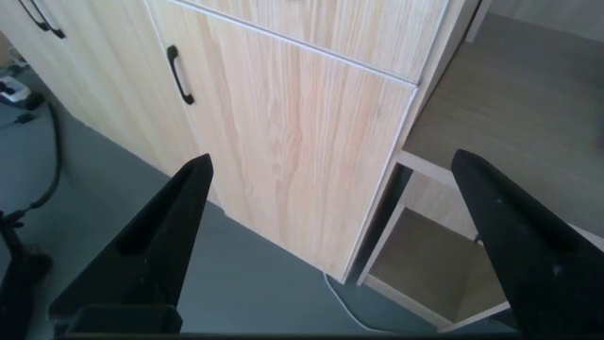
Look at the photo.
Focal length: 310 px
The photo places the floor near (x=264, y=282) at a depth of 1025 millimetres.
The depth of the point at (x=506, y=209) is 96 millimetres.
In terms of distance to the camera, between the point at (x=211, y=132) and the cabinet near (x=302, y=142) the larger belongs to the point at (x=211, y=132).
